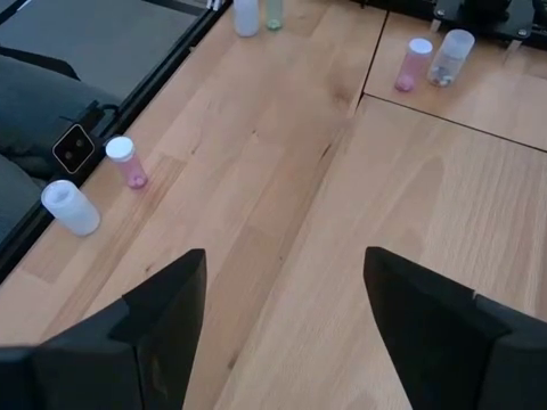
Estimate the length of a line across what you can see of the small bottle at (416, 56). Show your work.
True span ~ 6.6 cm
Opposite edges: (405, 91), (423, 38)
Span in pixels = sqrt((423 - 405)**2 + (91 - 38)**2) = 56 px
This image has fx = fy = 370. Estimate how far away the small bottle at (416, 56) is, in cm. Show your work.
Depth = focal length * true span / span in pixels = 370 * 6.6 / 56 = 43.6 cm
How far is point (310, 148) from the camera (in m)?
0.429
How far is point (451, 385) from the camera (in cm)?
7.1
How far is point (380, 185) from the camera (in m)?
0.350
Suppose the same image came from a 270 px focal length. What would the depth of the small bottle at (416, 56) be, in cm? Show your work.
Depth = focal length * true span / span in pixels = 270 * 6.6 / 56 = 31.8 cm
